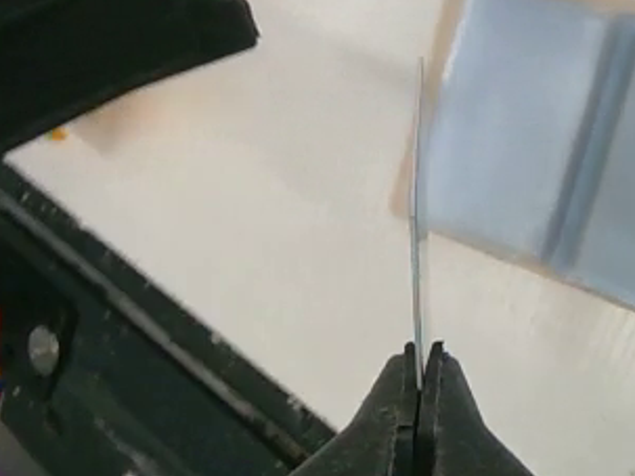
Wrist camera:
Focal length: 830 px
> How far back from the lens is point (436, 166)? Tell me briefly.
Approximately 333 mm.
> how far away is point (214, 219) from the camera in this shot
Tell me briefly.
Approximately 429 mm.
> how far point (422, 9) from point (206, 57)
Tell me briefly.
Approximately 175 mm.
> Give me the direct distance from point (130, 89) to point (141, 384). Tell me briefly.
roughly 320 mm
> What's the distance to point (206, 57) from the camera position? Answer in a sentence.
The camera is 183 mm from point (206, 57).
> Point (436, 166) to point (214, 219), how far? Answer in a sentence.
My estimate is 139 mm.
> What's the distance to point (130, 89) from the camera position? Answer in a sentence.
It's roughly 187 mm from the lens.
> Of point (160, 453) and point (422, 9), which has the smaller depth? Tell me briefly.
point (422, 9)
